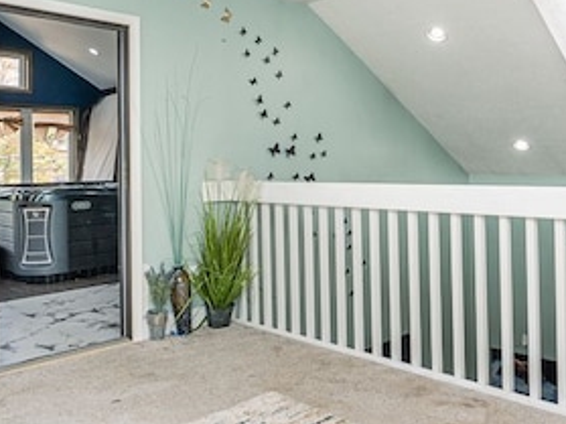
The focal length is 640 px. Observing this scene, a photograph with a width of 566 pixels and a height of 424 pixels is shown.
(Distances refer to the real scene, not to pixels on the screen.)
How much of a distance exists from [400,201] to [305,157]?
1810 mm

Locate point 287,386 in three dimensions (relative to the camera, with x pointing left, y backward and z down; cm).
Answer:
(-3, -299, 79)

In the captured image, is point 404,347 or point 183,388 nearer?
point 183,388

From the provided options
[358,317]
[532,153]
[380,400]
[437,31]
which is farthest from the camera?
[532,153]

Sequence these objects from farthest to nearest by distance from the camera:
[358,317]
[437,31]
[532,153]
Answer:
1. [532,153]
2. [437,31]
3. [358,317]

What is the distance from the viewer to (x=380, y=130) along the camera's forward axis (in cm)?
548

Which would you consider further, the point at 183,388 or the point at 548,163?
the point at 548,163

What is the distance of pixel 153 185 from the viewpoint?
155 inches

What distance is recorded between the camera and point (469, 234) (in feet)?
19.4

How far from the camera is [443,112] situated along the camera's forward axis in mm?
5483

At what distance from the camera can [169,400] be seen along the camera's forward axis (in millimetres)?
2884

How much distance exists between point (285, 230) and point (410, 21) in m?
1.78

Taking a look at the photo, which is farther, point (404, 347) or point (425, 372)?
point (404, 347)

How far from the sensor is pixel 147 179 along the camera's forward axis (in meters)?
3.89

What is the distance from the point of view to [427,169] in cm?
599

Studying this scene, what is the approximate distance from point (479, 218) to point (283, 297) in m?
1.51

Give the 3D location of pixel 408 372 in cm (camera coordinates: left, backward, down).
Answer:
(-61, -309, 77)

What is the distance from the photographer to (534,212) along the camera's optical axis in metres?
2.58

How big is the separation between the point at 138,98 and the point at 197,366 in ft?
5.20

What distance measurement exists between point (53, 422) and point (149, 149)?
5.59ft

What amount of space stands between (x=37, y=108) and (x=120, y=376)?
4891 mm

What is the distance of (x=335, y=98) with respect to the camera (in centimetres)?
507

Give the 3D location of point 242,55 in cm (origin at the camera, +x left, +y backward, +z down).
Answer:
(27, -434, -107)
